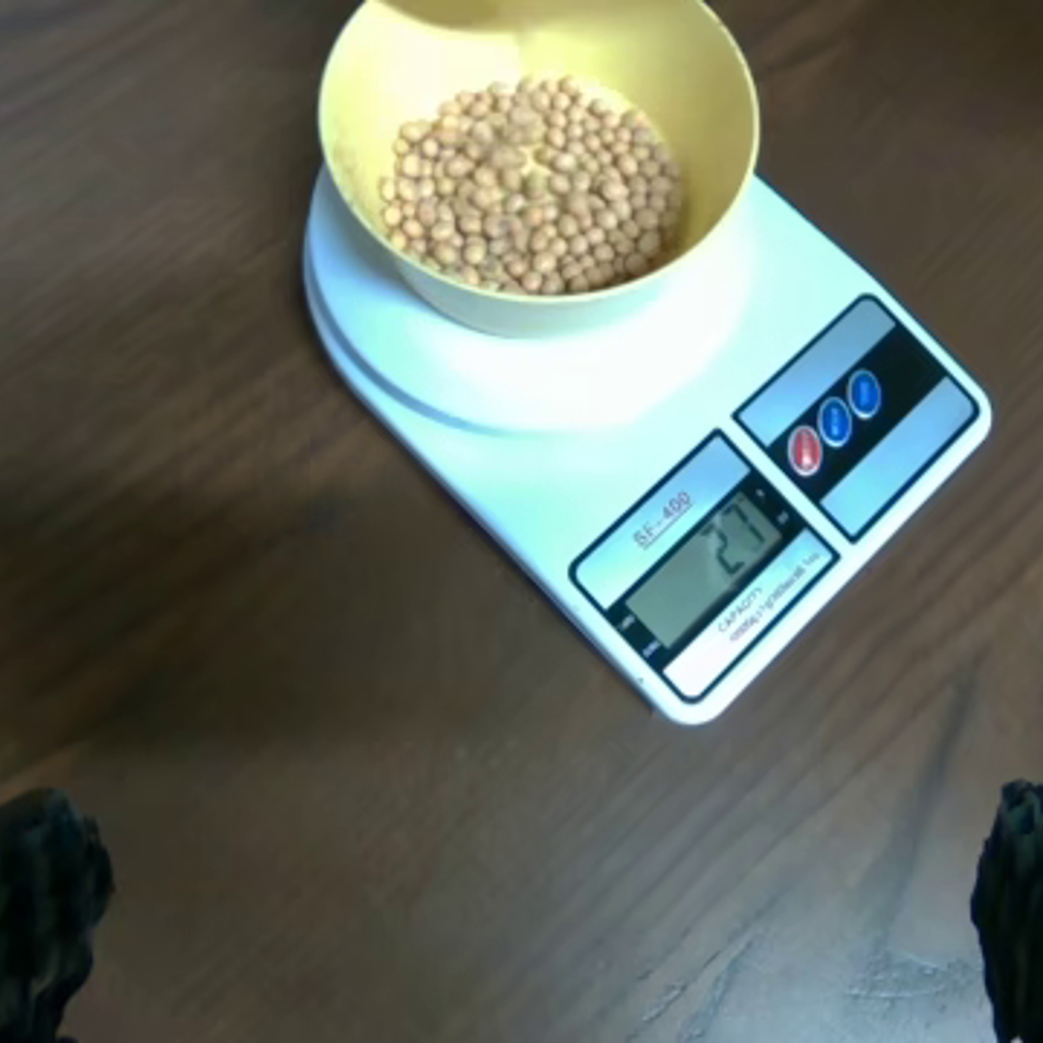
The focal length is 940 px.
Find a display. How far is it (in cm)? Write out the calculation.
Pixel: (731, 540)
Opposite edges: (646, 628), (760, 513)
Span in pixels = √((760 - 646)² + (628 - 513)²) = 162 px
Real span ≈ 5.1 cm
Distance from the camera = focal length × real span / span in pixels = 940 × 5.1 / 162 = 29.6 cm
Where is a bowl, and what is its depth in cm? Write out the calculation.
Pixel: (421, 47)
Opposite edges: (331, 168), (751, 168)
Span in pixels = 751 - 331 = 420 px
Real span ≈ 11.5 cm
Distance from the camera = focal length × real span / span in pixels = 940 × 11.5 / 420 = 25.7 cm
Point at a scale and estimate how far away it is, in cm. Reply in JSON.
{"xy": [693, 453], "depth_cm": 29.1}
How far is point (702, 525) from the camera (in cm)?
28.7
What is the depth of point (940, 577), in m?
0.305
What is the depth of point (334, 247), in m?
0.286
